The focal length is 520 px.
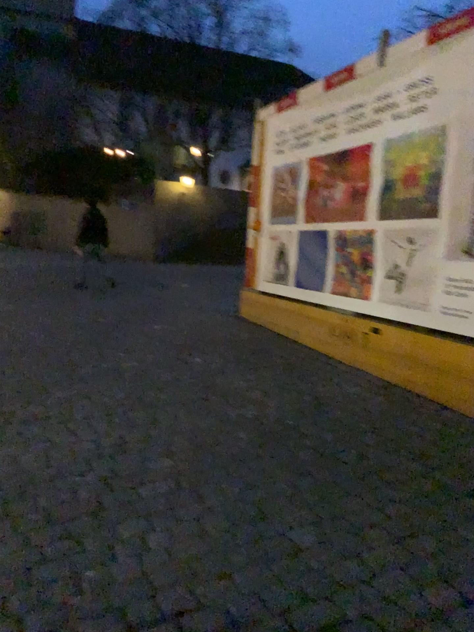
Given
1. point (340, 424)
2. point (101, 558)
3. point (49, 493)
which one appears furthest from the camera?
point (340, 424)

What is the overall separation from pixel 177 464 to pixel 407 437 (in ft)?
4.46

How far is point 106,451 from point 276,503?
1024 mm

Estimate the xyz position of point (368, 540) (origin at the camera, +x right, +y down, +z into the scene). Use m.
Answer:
(0.54, 0.94, 2.14)

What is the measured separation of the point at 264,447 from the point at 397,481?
742 millimetres

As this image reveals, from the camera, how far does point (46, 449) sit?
290 cm

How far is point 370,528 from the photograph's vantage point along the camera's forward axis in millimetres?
2219

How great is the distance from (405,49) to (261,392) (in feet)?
9.24

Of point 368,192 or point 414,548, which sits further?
point 368,192

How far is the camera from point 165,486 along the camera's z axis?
2525 millimetres

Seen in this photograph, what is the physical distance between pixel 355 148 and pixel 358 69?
0.70 meters

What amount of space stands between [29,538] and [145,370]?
2.29m

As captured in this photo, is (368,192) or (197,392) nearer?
(197,392)

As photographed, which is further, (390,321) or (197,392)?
(390,321)

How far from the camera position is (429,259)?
147 inches

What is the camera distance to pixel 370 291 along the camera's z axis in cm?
443

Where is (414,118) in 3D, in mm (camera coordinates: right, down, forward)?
(1333, -1421, 3910)

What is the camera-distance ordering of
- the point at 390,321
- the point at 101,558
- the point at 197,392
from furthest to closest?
the point at 390,321 > the point at 197,392 > the point at 101,558

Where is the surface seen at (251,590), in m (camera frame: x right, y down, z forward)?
(0.06, 0.99, 1.85)

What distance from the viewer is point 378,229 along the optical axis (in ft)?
14.1

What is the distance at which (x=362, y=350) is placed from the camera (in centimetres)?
441

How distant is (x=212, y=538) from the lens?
2.13 meters

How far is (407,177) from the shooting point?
3.98 m
